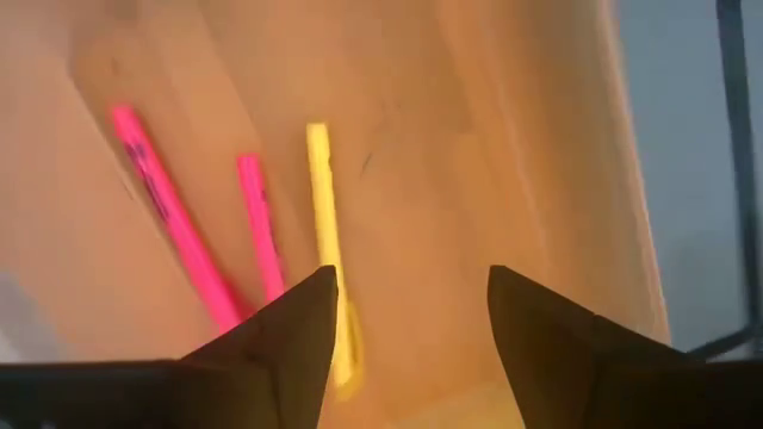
Question: Scanning the image left to right, which of the yellow marker at (x=346, y=361) or the pink marker at (x=205, y=275) would the arm reach last?
[1] the yellow marker
[2] the pink marker
Answer: 1

Question: Poking the yellow marker at (x=346, y=361) so it drifts away from the pink marker at (x=205, y=275): right or left side, as the camera sees it?
[1] right
[2] left
Answer: 2

